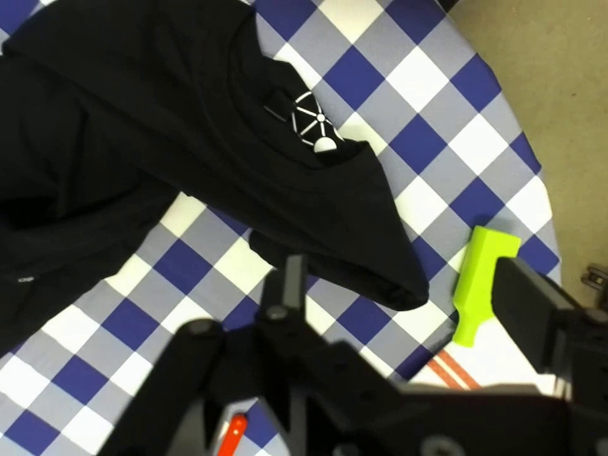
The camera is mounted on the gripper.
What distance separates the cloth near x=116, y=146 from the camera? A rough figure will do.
Approx. 39 centimetres
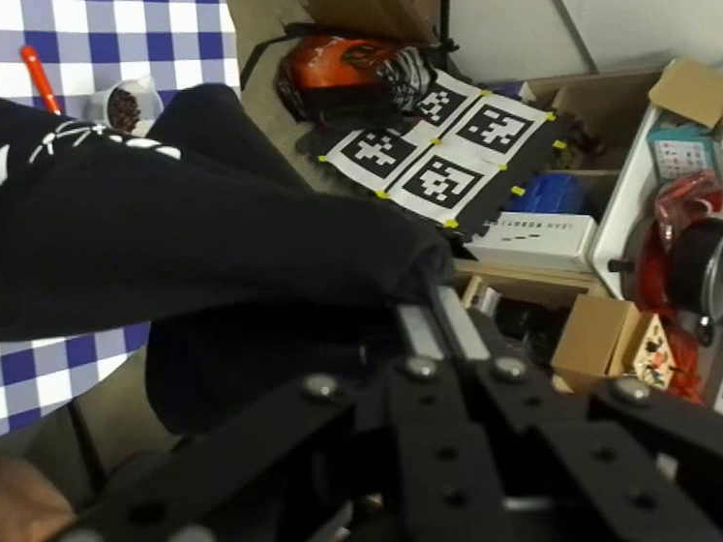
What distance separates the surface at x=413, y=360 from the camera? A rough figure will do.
Approx. 13 centimetres
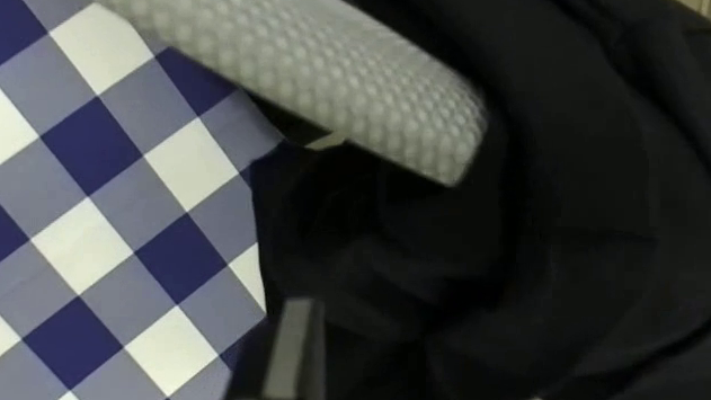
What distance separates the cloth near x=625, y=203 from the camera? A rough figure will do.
Approx. 18 centimetres
